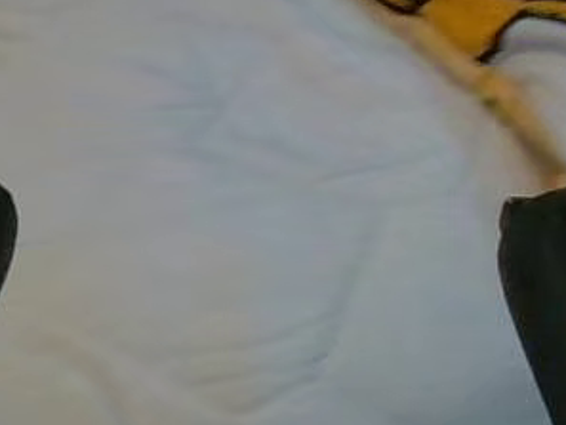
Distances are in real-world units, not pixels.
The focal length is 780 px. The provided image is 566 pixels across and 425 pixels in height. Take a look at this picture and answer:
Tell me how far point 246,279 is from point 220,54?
15.2 centimetres

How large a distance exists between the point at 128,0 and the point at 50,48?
6.1cm

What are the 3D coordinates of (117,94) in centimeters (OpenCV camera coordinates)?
(-8.9, -6.3, 41.4)

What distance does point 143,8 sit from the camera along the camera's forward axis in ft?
1.522

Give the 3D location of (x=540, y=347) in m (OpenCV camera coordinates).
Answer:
(0.030, 0.016, 0.096)

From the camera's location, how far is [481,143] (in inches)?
15.08

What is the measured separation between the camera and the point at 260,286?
0.335m

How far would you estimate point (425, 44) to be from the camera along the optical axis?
0.408 meters

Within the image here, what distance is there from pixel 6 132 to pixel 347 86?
0.592 feet

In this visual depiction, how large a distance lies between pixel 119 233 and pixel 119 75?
11.3 centimetres

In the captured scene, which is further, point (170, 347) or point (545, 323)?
point (170, 347)

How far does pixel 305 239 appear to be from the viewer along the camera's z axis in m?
0.350

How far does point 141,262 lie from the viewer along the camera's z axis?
34.2cm

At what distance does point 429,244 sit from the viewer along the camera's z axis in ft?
1.144

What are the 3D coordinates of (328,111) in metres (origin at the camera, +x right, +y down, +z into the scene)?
(0.023, -0.051, 0.399)

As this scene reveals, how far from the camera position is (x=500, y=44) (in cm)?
37.0

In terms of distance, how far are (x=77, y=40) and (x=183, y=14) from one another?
0.215ft

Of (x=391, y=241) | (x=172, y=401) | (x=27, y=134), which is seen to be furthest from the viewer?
(x=27, y=134)

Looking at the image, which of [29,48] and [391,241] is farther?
[29,48]

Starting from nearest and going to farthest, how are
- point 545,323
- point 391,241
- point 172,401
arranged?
1. point 545,323
2. point 172,401
3. point 391,241

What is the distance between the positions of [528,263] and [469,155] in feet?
0.936

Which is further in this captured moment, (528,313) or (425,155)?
(425,155)

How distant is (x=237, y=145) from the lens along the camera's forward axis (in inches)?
15.20
